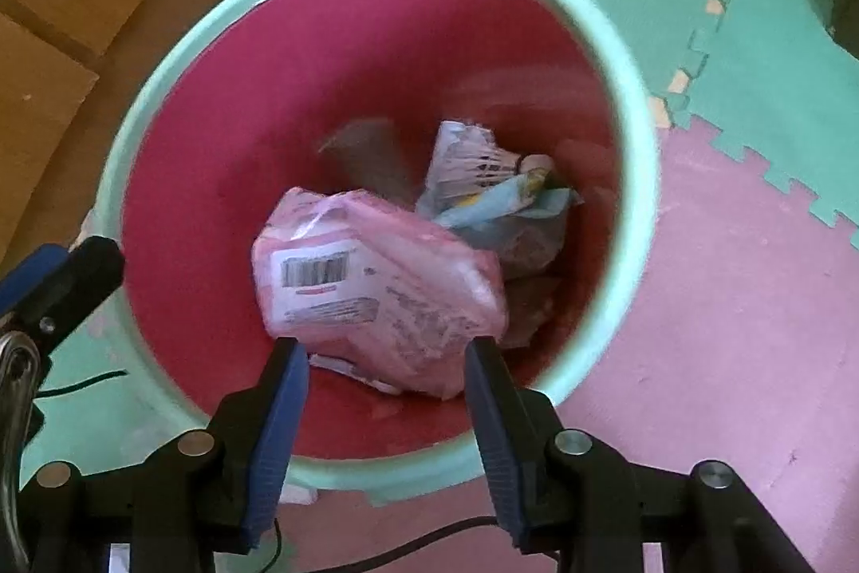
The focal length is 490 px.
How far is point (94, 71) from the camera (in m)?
0.478
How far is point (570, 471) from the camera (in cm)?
7.0
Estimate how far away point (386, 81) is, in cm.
30.7
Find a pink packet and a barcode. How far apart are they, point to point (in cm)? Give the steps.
Pink packet: at (354, 277), depth ≈ 25.5 cm
Barcode: at (297, 269), depth ≈ 24.2 cm
Gap across the image ≈ 2.8 cm
Depth gap = 25.5 − 24.2 = 1.3 cm
Total distance = √(gap across the image² + depth gap²) = √(2.8² + 1.3²) = 3.1 cm
